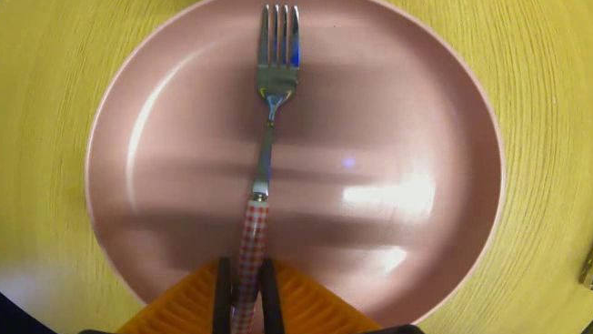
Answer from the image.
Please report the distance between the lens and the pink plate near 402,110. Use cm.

14.4 centimeters

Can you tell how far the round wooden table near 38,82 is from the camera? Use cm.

16.9 centimeters

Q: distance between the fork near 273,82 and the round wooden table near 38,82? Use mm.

203 millimeters

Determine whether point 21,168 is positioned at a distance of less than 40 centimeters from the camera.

yes

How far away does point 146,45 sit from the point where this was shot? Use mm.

126 millimeters

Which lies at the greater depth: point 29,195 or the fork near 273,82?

point 29,195

